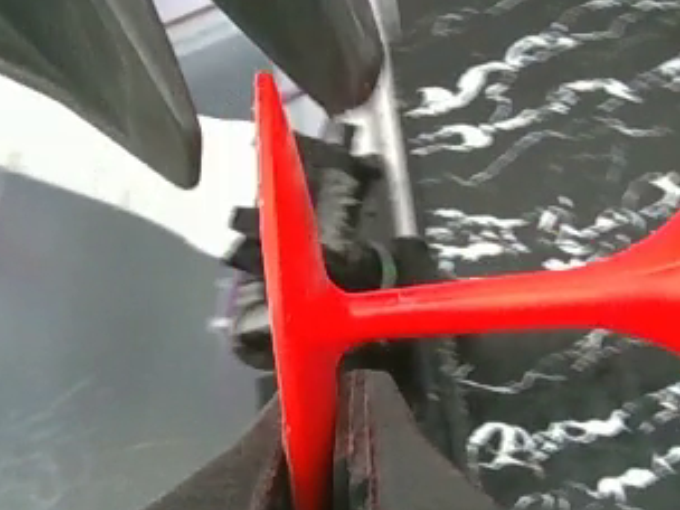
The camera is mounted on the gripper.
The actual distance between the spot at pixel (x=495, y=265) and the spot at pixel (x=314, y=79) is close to 42.2 cm.
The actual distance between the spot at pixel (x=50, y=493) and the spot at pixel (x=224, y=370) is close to 15.7 cm.
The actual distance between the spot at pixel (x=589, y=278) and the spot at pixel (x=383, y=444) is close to 4.7 cm.
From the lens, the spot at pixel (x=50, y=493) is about 63.2 cm away.
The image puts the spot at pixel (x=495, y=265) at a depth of 55.8 cm.
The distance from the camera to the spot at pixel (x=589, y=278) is 13.2 cm.
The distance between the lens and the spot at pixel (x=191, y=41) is 77.1 cm.
